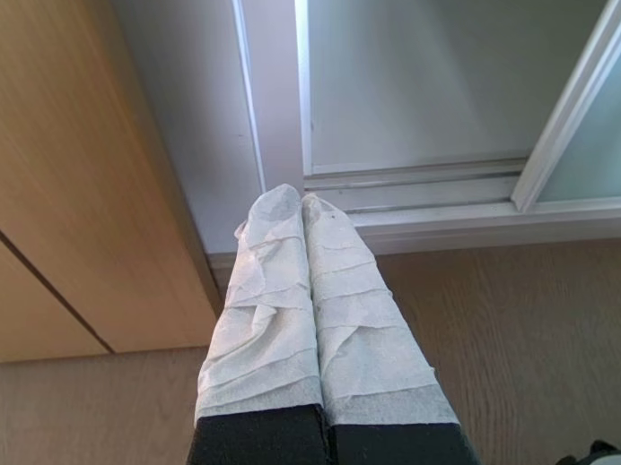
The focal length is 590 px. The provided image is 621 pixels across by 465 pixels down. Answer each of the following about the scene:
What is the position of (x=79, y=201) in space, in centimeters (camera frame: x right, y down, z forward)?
(-17.9, -2.4, 43.7)

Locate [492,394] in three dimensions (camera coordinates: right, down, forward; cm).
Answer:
(22.2, 20.1, 75.4)

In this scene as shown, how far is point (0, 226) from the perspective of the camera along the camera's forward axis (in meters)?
0.453

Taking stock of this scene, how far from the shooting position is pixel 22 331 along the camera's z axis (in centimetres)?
64.7

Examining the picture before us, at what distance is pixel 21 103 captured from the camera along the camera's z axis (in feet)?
1.116

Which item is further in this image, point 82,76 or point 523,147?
point 523,147

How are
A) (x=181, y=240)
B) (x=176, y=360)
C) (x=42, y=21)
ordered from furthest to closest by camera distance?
(x=176, y=360), (x=181, y=240), (x=42, y=21)

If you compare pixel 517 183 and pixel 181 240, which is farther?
pixel 517 183

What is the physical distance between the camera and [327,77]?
932 millimetres

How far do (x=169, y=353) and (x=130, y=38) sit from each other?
18.16 inches

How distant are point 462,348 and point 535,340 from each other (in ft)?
0.304

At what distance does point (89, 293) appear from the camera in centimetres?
57.9

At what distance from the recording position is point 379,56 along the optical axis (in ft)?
3.124

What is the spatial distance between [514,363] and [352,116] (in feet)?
1.338

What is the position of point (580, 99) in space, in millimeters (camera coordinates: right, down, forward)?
(268, -133, 626)

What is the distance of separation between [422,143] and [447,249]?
0.155 m

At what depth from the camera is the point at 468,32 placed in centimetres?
97.4

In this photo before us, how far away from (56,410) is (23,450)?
0.201 feet

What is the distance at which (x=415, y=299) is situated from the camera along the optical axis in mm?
824

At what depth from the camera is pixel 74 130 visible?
1.205 ft

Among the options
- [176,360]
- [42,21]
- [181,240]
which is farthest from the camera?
[176,360]

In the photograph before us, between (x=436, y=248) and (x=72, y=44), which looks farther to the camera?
(x=436, y=248)

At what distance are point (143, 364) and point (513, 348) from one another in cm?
48.5
